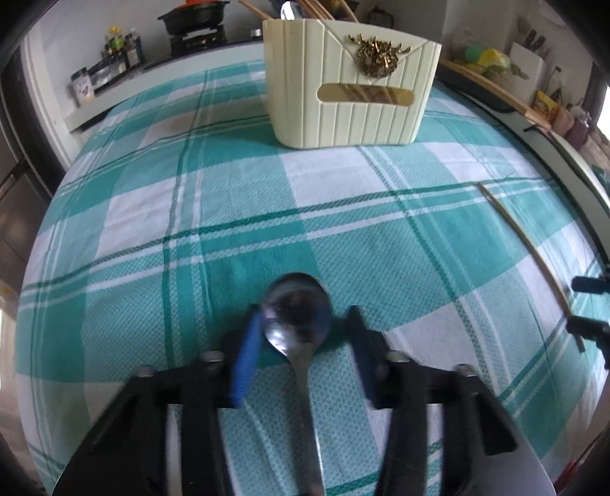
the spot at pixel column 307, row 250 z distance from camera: 14.9 cm
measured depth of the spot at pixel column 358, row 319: 10.4 cm
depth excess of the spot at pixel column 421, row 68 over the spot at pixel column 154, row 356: 3.7 cm
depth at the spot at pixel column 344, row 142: 21.0 cm
